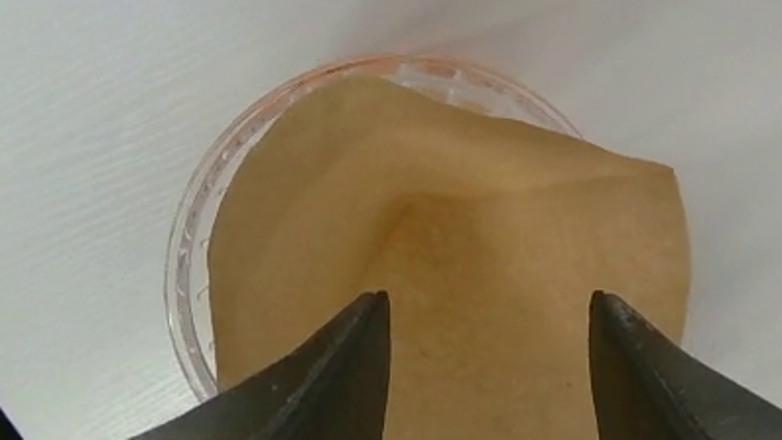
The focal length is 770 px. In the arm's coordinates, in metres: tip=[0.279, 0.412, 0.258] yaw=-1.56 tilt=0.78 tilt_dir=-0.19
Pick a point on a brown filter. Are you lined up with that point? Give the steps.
Brown filter: at (491, 223)
Going straight down, the gripper lands at: (448, 254)
Error right in the image: about 0.009 m
Error up in the image: about 0.009 m
Image right, in the arm's axes = (cos(yaw), sin(yaw)) = (cos(-1.56), sin(-1.56)) = (0.011, -1.000)
Image up, in the arm's axes = (-sin(yaw), cos(yaw)) = (1.000, 0.011)
Move = error right * image right + error up * image up = 0.009 * (0.011, -1.000) + 0.009 * (1.000, 0.011) = (0.009, -0.009) m
New position = tip + move = (0.279, 0.412) + (0.009, -0.009) = (0.288, 0.403) m
Distance to move = sqrt(0.009^2 + (-0.009)^2) = 0.013 m
Lined up (within 0.02 m)? 0.013 < 0.02, so yes
